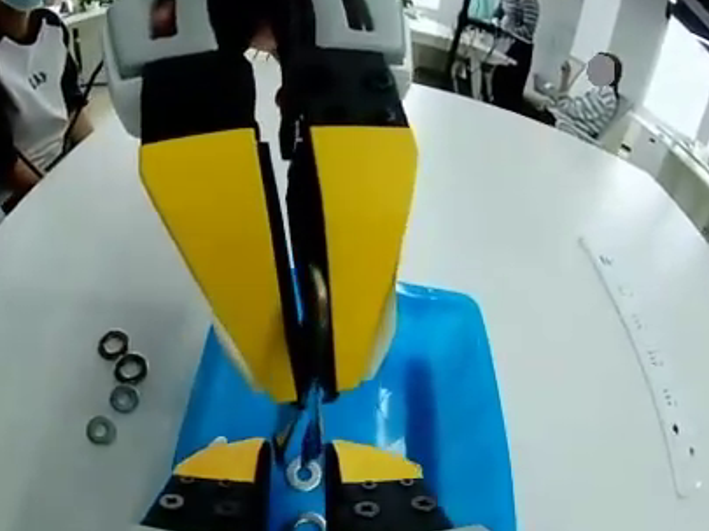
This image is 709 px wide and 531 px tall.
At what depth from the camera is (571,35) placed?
9.539ft

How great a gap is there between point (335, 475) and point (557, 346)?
0.222 m

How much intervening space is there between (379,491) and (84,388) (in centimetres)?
16.2

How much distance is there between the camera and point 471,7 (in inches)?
55.72

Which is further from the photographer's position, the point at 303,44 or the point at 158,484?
the point at 158,484

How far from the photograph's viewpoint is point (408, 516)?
69 mm

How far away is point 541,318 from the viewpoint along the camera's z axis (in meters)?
0.261

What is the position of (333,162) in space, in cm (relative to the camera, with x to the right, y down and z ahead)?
(-0.3, -1.8, 6.3)

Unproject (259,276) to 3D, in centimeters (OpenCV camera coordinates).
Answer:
(-1.5, 0.2, 5.6)

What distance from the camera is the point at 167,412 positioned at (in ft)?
0.505

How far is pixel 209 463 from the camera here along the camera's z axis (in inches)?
3.26

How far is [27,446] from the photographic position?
4.44 inches

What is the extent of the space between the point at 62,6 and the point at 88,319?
400.9 cm

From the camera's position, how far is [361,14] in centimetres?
7.7

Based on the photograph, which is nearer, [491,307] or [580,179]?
[491,307]

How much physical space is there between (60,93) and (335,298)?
89.0 centimetres

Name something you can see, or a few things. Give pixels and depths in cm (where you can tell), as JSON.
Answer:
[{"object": "container", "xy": [447, 374], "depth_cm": 18.2}, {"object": "tweezers", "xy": [310, 435]}, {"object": "table", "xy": [0, 442], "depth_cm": 10.6}]

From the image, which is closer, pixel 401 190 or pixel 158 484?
pixel 401 190
